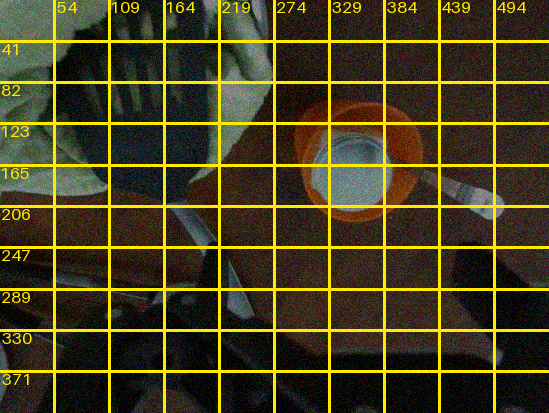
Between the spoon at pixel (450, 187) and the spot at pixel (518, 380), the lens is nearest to the spot at pixel (518, 380).
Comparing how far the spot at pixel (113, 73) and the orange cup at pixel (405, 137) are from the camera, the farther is the orange cup at pixel (405, 137).
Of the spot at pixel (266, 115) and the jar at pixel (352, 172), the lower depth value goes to the jar at pixel (352, 172).
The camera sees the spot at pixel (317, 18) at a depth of 305 millimetres.
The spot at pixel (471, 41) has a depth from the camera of 329 millimetres.
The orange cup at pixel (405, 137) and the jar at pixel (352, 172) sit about 53 millimetres from each other.
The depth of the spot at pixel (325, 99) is 328 millimetres.
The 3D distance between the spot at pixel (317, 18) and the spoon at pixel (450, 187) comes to 155 millimetres.
